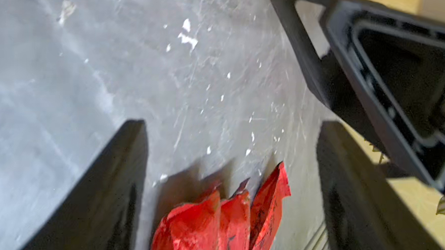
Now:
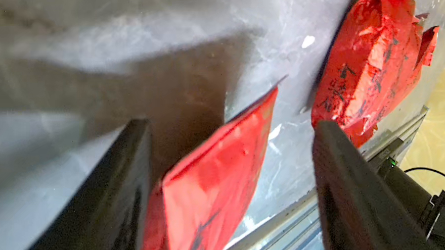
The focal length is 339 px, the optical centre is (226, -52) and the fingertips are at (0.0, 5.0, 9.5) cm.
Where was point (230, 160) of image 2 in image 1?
out of view
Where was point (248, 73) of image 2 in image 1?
out of view
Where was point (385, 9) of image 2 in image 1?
[175, 233]
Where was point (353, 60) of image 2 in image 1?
out of view
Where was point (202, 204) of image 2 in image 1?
out of view
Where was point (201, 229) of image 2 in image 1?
out of view
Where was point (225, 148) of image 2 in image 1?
out of view
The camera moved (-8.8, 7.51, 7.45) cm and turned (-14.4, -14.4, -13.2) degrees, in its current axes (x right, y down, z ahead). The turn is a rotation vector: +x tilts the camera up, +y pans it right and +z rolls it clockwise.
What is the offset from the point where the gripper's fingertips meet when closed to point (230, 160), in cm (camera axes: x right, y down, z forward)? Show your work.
Match in image 1: out of view, so can't triangulate
Estimated depth ≈ 12.2 cm
Right of the camera ≈ 0.1 cm
Down from the camera ≈ 7.2 cm
From the fingertips = (right, down, depth) - fingertips = (0.1, 7.2, 12.2) - (0.0, 5.0, 9.5) = (0.1, 2.2, 2.7) cm
Would closing now pinch that exact spot? no
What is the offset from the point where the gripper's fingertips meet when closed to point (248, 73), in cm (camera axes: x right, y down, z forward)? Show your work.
Match in image 1: out of view, so can't triangulate
Estimated depth ≈ 14.4 cm
Right of the camera ≈ 0.9 cm
Down from the camera ≈ 5.0 cm
From the fingertips = (right, down, depth) - fingertips = (0.9, 5.0, 14.4) - (0.0, 5.0, 9.5) = (0.9, 0.0, 4.9) cm
Would closing now pinch that exact spot? no
